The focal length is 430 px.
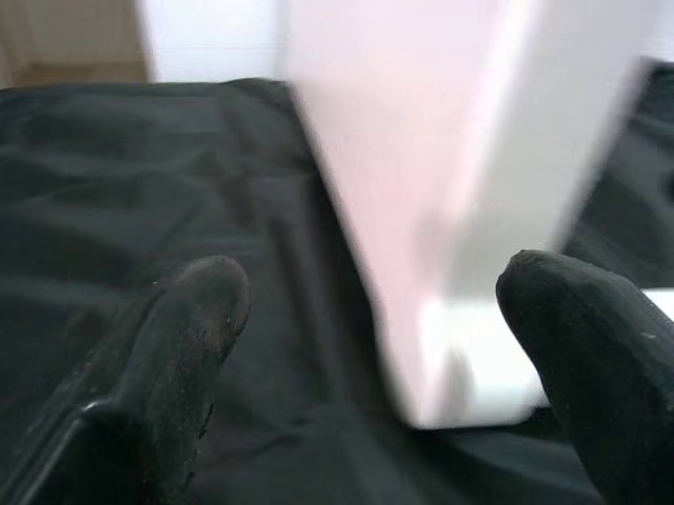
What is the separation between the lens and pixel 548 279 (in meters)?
0.083

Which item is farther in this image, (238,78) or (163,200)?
(238,78)

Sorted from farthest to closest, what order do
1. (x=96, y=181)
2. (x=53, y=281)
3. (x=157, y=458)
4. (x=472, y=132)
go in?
(x=96, y=181) → (x=53, y=281) → (x=472, y=132) → (x=157, y=458)

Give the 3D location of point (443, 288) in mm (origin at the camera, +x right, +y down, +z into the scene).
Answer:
(34, 13, 140)

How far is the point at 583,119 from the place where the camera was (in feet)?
0.357

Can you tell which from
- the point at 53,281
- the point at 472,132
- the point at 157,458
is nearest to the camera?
the point at 157,458

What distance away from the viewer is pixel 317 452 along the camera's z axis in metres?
0.143

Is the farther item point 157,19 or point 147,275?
point 157,19

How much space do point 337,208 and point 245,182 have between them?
0.244 ft

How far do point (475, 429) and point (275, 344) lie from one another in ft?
0.277

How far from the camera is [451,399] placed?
0.153 metres

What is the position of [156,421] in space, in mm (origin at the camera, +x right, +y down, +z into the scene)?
(-26, 24, 60)

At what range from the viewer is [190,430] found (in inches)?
2.66

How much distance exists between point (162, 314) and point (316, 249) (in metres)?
0.171

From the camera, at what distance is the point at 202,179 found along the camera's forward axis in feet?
0.984

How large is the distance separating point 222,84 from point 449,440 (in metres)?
0.451

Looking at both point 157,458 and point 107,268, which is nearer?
point 157,458

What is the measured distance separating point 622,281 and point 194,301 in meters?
0.076

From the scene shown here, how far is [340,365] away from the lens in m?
0.173

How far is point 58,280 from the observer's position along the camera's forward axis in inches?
7.93

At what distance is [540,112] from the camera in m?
0.108

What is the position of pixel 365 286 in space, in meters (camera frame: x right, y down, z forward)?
(0.013, 0.018, 0.216)
